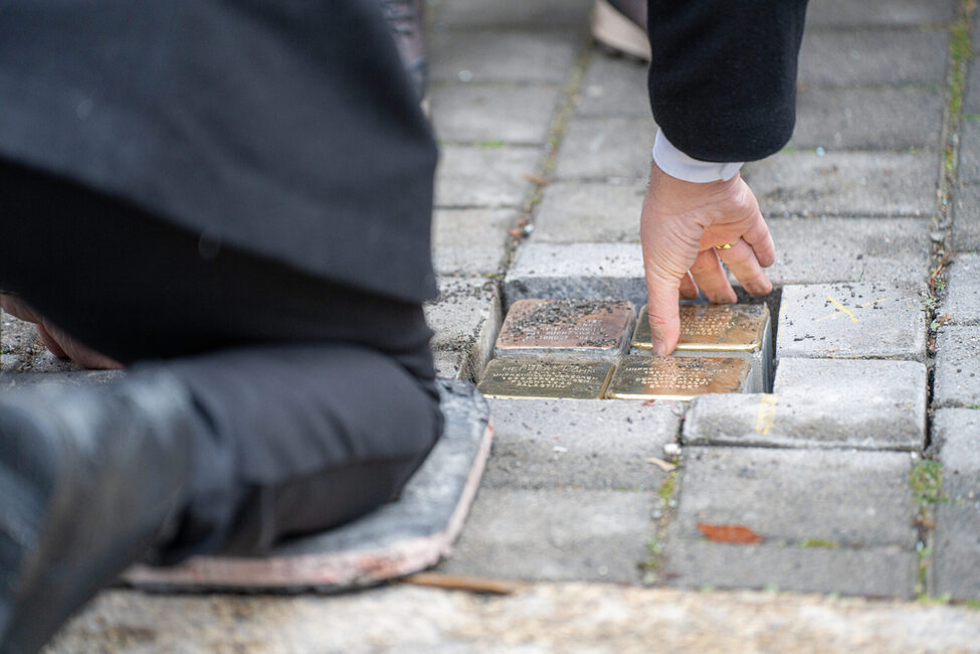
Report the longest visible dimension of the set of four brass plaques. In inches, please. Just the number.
8.1
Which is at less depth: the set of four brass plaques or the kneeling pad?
kneeling pad
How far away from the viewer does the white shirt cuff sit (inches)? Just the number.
43.7
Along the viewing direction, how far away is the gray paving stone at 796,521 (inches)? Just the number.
38.5
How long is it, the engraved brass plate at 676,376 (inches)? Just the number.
4.0
